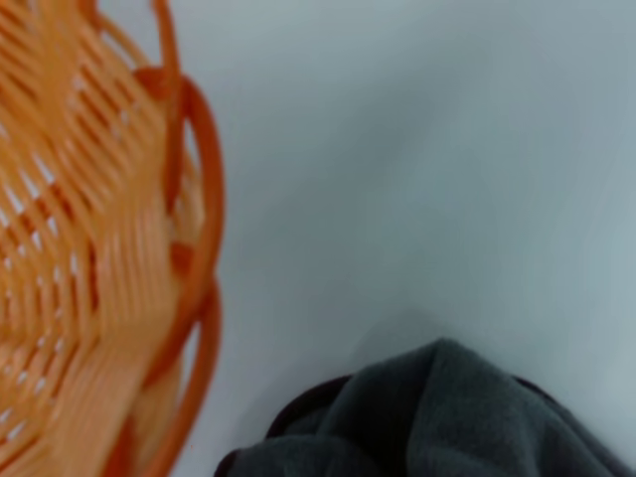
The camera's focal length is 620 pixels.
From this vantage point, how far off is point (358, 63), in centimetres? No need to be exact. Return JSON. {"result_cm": 27}
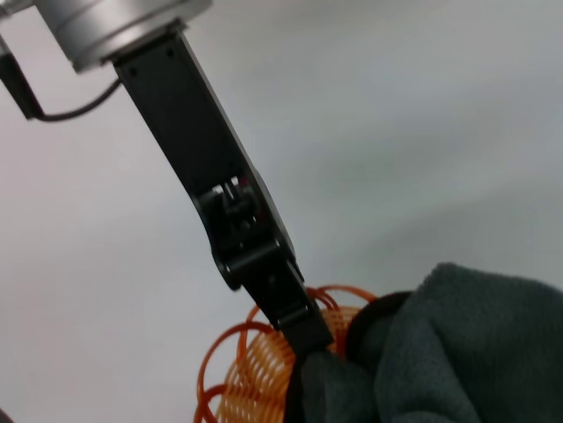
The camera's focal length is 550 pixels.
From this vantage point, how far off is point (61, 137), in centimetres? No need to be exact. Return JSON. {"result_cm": 42}
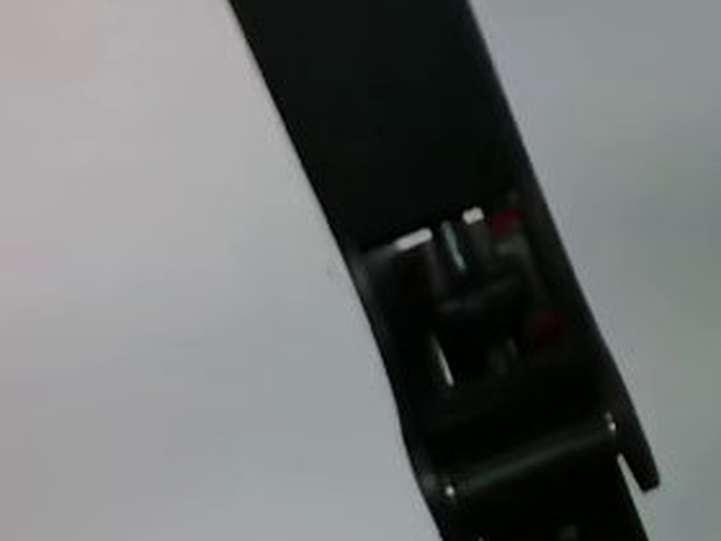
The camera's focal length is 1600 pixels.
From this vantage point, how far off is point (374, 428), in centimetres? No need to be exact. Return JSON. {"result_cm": 38}
